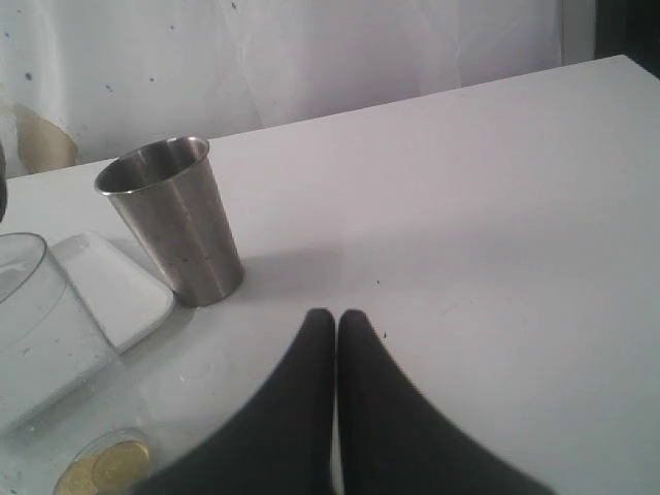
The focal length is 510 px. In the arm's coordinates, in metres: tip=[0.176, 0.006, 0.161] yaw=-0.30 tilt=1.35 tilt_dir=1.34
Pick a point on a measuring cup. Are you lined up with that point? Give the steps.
Measuring cup: pixel (42, 330)
Where the gripper would land if it went straight down: below the image
Offset right in the image ≈ -0.149 m
Offset up in the image ≈ 0.089 m
Image right, in the arm's axes = (cos(yaw), sin(yaw)) = (cos(-0.30), sin(-0.30)) = (0.955, -0.296)
Image up, in the arm's axes = (-sin(yaw), cos(yaw)) = (0.296, 0.955)
Move = offset right × image right + offset up × image up = -0.149 × (0.955, -0.296) + 0.089 × (0.296, 0.955) = (-0.116, 0.129) m
New position = tip + move = (0.176, 0.006) + (-0.116, 0.129) = (0.060, 0.135) m
Distance to move = √((-0.116)² + 0.129²) = 0.173 m
Lined up (within 0.02 m)? 0.173 ≥ 0.02, so no
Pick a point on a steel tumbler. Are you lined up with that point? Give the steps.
Steel tumbler: pixel (174, 222)
Where the gripper would land if it went straight down: below the image
Offset right in the image ≈ -0.151 m
Offset up in the image ≈ 0.255 m
Image right, in the arm's axes = (cos(yaw), sin(yaw)) = (cos(-0.30), sin(-0.30)) = (0.955, -0.296)
Image up, in the arm's axes = (-sin(yaw), cos(yaw)) = (0.296, 0.955)
Move = offset right × image right + offset up × image up = -0.151 × (0.955, -0.296) + 0.255 × (0.296, 0.955) = (-0.069, 0.288) m
New position = tip + move = (0.176, 0.006) + (-0.069, 0.288) = (0.107, 0.294) m
Distance to move = √((-0.069)² + 0.288²) = 0.296 m
Lined up (within 0.02 m)? 0.296 ≥ 0.02, so no
